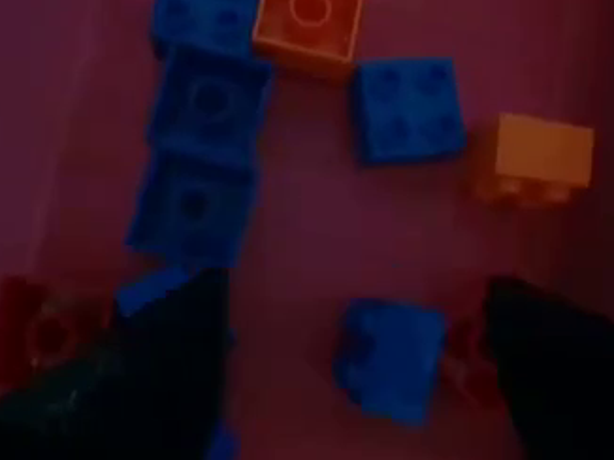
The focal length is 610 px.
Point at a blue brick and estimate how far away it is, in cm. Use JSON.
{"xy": [387, 359], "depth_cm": 17.6}
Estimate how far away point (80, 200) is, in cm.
20.0
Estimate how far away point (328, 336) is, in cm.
20.5
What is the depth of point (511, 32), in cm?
22.9
